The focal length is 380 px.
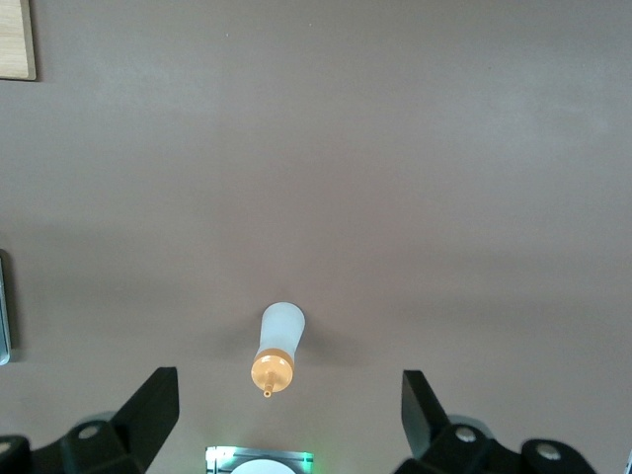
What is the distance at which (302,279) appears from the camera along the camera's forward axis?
622 mm

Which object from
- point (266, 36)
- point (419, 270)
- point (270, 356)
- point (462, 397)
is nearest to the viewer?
point (270, 356)

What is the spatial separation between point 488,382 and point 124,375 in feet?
2.082

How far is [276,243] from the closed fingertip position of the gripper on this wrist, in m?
0.451

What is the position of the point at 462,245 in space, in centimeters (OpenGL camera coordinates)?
(22.8, -1.1, -60.4)

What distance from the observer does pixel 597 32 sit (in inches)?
20.97

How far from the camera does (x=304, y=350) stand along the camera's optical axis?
0.649 meters

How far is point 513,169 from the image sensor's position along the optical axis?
1.891ft

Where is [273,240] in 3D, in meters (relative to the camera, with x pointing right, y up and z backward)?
(-0.072, -0.003, -0.607)

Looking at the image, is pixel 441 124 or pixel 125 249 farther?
pixel 125 249

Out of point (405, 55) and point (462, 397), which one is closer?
point (405, 55)

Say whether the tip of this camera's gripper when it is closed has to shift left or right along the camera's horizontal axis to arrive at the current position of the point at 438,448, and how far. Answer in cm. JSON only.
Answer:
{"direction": "right", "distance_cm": 4.2}

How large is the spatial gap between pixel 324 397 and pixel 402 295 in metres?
0.230

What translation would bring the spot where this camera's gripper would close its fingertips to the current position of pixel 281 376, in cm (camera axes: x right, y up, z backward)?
(-3.5, -11.5, -31.8)

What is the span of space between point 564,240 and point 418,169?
0.262 m

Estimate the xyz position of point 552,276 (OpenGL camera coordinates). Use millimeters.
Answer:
(379, -62, -613)

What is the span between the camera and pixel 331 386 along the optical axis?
0.664m

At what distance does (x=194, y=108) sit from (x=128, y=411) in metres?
0.526

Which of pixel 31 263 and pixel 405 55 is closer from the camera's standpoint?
pixel 405 55

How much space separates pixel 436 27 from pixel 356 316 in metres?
0.451

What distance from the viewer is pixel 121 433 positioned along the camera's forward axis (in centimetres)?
11.2

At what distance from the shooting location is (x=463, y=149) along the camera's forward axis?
571 mm

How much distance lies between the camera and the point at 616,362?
64.5 cm

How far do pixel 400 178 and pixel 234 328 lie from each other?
36.5 centimetres

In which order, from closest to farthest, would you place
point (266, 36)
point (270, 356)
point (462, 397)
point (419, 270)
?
point (270, 356) → point (266, 36) → point (419, 270) → point (462, 397)

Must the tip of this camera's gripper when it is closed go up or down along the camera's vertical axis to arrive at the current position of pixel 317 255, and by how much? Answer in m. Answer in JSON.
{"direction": "up", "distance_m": 0.033}

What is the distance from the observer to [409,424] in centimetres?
13.6
